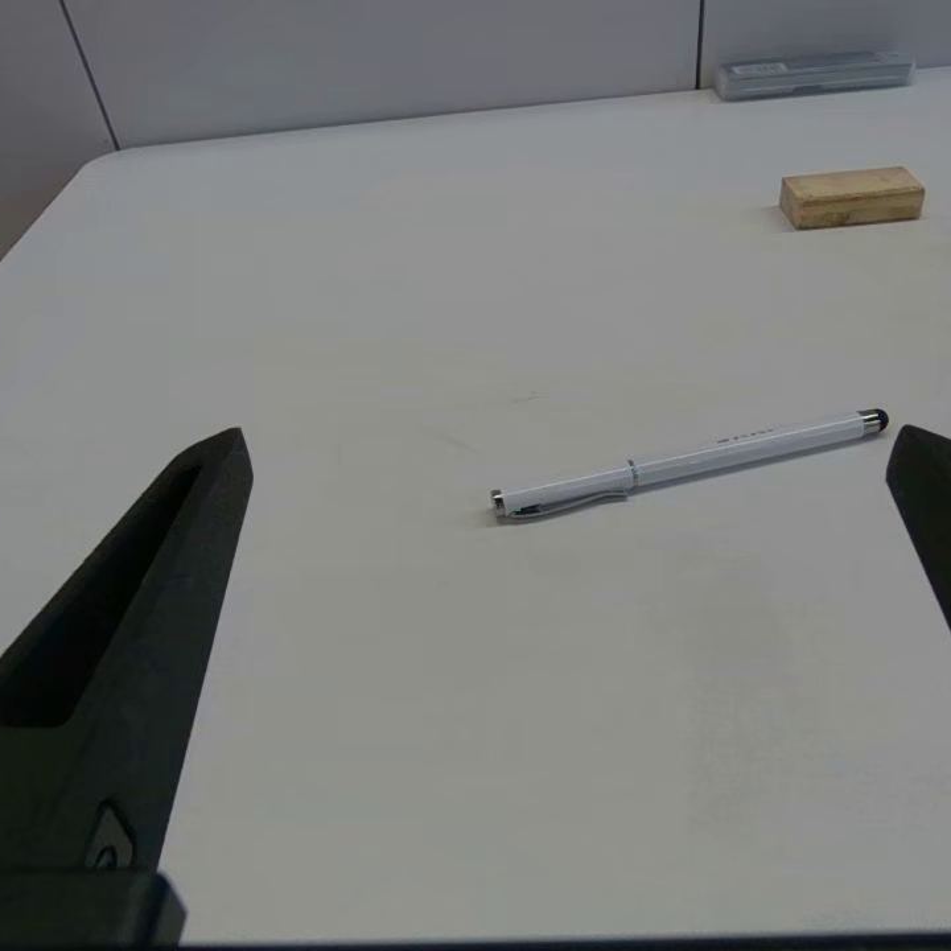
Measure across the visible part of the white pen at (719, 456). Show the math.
Actual size ≈ 14.0 cm
Edges: (495, 509), (888, 417)
Apparent size = √((888 - 495)² + (509 - 417)²) = 404 px
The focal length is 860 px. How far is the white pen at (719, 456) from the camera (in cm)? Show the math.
Depth = focal length × actual size / apparent size = 860 × 14.0 / 404 = 29.8 cm
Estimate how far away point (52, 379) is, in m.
0.375
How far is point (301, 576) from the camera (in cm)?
27.0
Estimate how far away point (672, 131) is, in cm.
52.7
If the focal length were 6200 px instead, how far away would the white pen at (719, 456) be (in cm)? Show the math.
Depth = focal length × actual size / apparent size = 6200 × 14.0 / 404 = 214.9 cm
